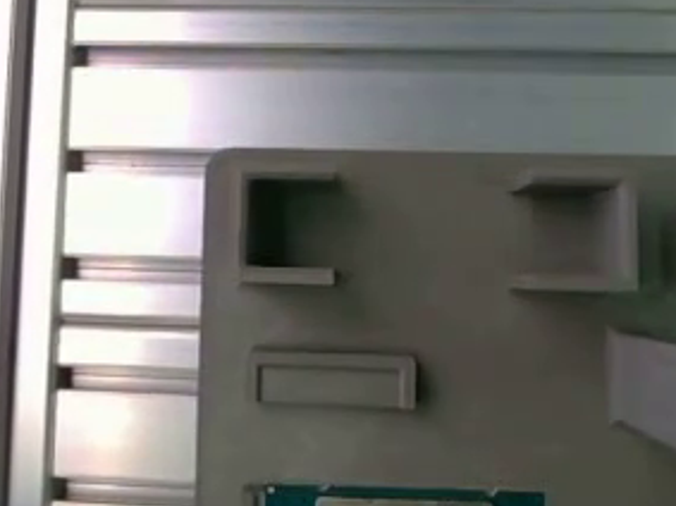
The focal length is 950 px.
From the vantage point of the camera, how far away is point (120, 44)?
0.342 meters

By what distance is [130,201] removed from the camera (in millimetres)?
342

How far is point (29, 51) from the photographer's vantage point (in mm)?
344

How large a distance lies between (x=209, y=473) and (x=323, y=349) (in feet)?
0.192

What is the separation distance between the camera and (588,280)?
29.6 cm

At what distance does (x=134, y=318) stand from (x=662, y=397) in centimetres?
17.8

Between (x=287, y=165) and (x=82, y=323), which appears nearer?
(x=287, y=165)

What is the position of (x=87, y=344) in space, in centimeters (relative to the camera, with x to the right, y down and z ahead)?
(-9.1, 3.3, 34.2)

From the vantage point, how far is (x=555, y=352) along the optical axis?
1.096 ft

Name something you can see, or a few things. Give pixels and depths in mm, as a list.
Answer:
- grey holder (457, 299): 334 mm

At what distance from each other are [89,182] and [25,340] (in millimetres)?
62

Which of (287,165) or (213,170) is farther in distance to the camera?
(213,170)

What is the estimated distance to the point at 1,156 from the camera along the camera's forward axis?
0.338m

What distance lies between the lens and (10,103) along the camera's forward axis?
0.338 m

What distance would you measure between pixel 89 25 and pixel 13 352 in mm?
125

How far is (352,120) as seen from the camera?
34.1cm

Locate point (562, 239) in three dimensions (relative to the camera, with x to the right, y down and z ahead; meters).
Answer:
(0.077, -0.005, 0.334)
